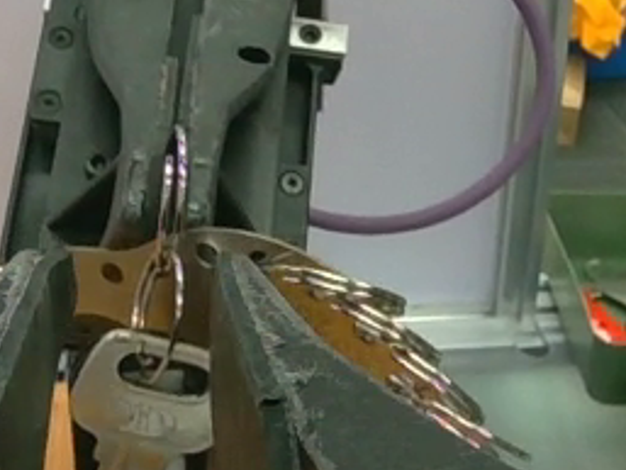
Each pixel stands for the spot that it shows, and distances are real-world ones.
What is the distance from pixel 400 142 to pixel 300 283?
25.84 inches

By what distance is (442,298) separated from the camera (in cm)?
91.0

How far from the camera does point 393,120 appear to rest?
0.817m

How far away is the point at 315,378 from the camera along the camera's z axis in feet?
0.331

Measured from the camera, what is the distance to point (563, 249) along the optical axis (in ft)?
3.141

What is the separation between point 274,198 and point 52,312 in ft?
0.389

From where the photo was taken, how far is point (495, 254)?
2.936 ft

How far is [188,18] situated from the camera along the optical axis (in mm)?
245

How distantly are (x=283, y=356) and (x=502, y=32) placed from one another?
720 mm

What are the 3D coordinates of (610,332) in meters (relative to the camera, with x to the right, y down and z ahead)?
(0.220, 0.072, 0.854)

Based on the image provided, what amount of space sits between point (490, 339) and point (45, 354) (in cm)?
78.4

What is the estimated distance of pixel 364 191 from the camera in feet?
2.775

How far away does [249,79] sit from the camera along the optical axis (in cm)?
22.5

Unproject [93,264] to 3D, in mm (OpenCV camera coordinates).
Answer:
(-35, 5, 167)

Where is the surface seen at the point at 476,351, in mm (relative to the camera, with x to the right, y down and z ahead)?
(124, 91, 876)

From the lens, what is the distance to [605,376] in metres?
0.808
